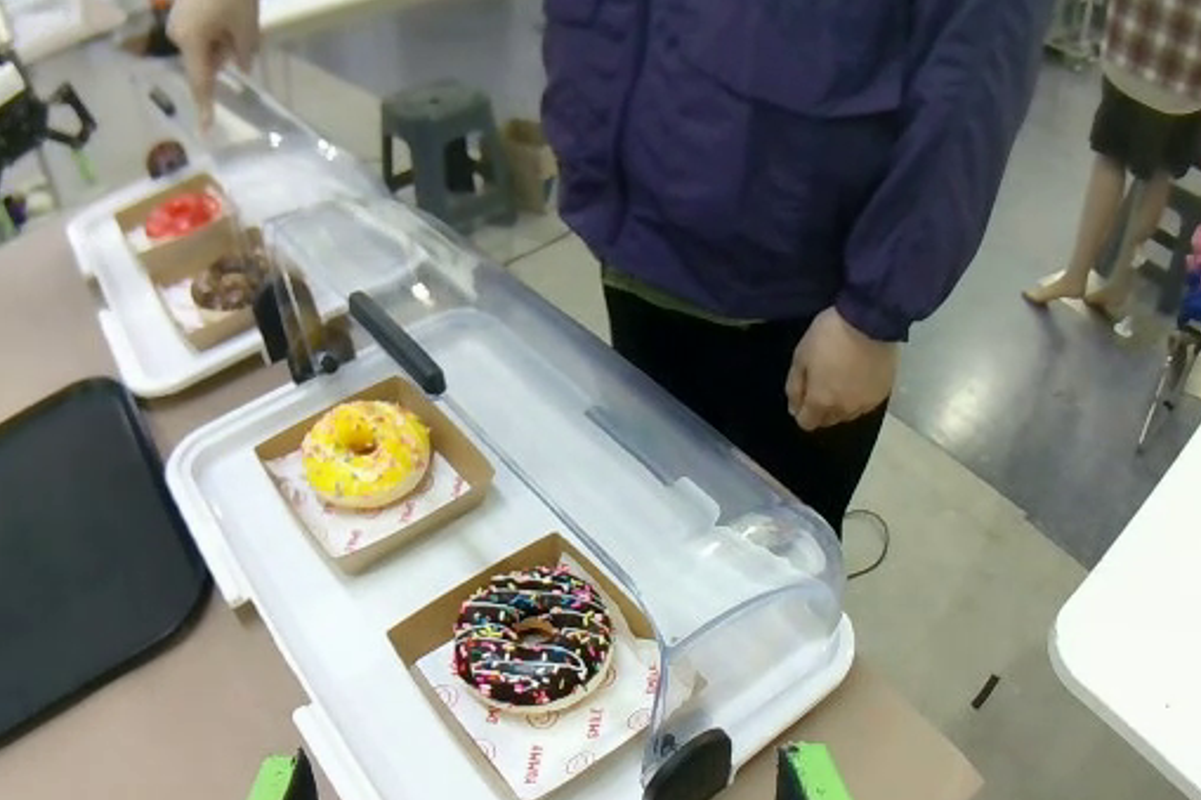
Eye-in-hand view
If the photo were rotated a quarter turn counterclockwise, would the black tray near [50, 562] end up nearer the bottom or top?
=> Bottom.
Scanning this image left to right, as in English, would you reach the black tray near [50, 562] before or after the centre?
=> Before.
